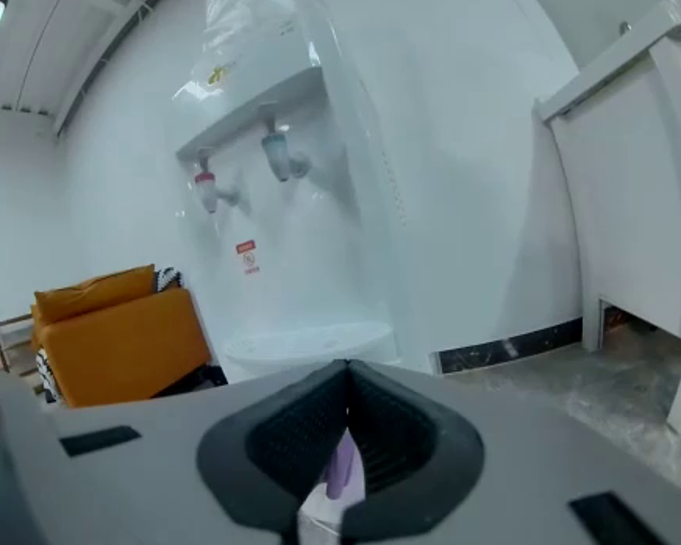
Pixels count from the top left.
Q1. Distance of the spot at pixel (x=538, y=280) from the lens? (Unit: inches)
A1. 23.5 inches

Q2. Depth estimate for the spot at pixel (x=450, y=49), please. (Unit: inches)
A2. 19.9 inches

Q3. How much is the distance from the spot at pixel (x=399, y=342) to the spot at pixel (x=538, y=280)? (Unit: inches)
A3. 26.1 inches

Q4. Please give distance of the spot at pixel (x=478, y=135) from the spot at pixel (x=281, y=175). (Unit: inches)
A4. 25.8 inches

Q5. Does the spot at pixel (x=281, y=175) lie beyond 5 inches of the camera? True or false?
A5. true

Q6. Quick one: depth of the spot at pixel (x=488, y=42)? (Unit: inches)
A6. 18.1 inches

